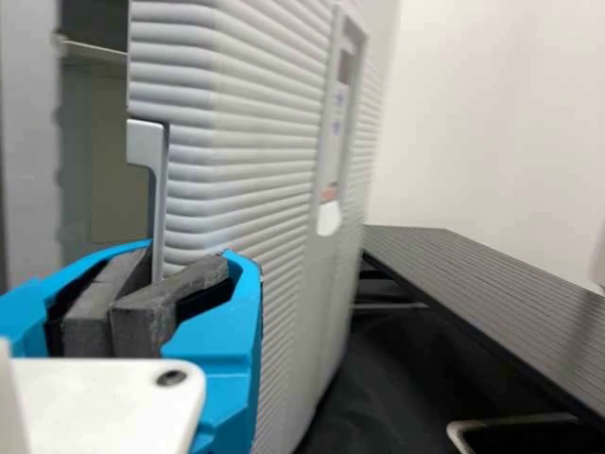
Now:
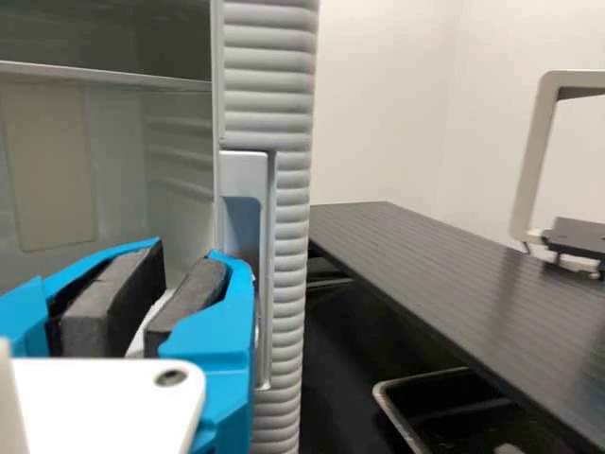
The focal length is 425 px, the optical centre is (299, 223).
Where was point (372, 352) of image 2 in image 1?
[436, 385]
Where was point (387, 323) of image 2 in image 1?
[447, 355]
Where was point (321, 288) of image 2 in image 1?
[378, 312]
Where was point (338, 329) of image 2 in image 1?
[397, 356]
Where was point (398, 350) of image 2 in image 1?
[463, 386]
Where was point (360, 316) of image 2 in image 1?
[419, 345]
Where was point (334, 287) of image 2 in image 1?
[388, 311]
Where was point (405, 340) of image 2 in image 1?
[468, 376]
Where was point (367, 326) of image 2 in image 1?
[427, 357]
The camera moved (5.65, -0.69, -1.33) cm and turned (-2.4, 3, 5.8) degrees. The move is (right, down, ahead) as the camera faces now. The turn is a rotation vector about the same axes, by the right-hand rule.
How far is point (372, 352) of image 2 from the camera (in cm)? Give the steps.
Same point in image 1: (436, 385)
Lens distortion: small
With the camera's turn undone = (436, 385) rotated by (2.4, -3, -5.8) degrees = (424, 350)
Disparity in x = 424 - 372 = 52 px
Pixels from centre = 424 - 299 = 125 px
Depth = (focal length * move right - pixels from centre * move ahead) / disparity = (425 * 5.65 - 125 * (-1.33)) / 52 = (2401.25 - (-166.25)) / 52 = 2567.5 / 52 = 49.4 cm
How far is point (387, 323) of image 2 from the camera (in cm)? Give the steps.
Same point in image 1: (447, 355)
Lens distortion: small
With the camera's turn undone = (447, 355) rotated by (2.4, -3, -5.8) degrees = (432, 320)
Disparity in x = 432 - 387 = 45 px
Pixels from centre = 432 - 299 = 133 px
Depth = (focal length * move right - pixels from centre * move ahead) / disparity = (425 * 5.65 - 133 * (-1.33)) / 45 = (2401.25 - (-176.89)) / 45 = 2578.14 / 45 = 57.3 cm
